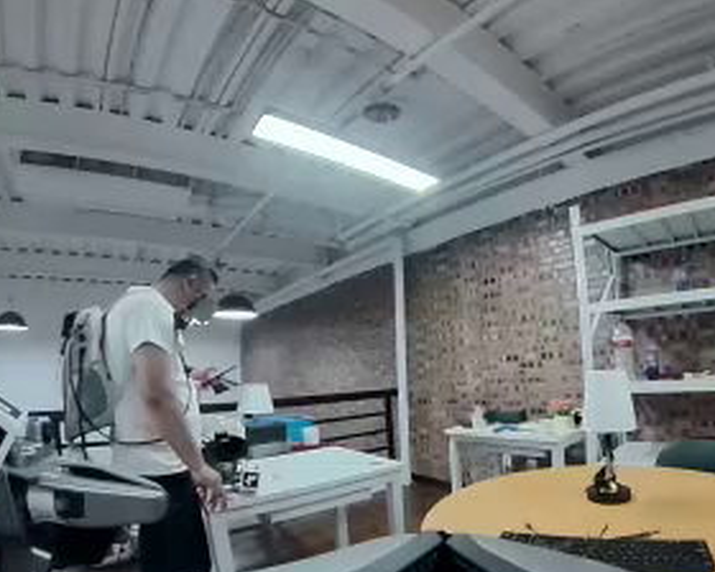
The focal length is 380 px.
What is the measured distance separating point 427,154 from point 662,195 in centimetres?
195.5

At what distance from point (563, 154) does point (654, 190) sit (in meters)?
0.68

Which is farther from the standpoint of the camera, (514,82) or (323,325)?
(323,325)

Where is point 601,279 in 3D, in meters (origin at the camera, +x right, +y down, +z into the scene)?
(1.673, -0.091, 2.334)

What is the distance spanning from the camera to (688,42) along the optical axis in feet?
5.30

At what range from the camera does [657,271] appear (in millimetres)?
2007

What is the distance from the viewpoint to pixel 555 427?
1952 millimetres

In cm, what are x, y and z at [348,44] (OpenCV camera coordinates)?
(-10.3, -141.5, 217.3)

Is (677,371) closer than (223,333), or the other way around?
(677,371)

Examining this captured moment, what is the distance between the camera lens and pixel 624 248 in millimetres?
2154

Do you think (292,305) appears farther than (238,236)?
Yes

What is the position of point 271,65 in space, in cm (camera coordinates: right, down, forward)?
(-56.9, -137.0, 235.1)

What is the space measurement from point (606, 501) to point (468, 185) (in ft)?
8.61

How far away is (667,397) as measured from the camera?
5.958ft

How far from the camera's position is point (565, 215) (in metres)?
2.64

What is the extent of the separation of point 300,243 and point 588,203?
145.02 inches

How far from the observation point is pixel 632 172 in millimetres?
2209

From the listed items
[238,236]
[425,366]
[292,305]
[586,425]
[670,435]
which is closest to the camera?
[586,425]

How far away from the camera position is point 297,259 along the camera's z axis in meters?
5.25

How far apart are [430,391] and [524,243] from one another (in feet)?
5.55

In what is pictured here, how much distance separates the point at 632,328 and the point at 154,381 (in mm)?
2578

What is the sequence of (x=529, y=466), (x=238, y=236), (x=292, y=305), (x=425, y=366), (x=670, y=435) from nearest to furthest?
(x=670, y=435), (x=529, y=466), (x=425, y=366), (x=238, y=236), (x=292, y=305)

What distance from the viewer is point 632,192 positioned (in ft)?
7.30
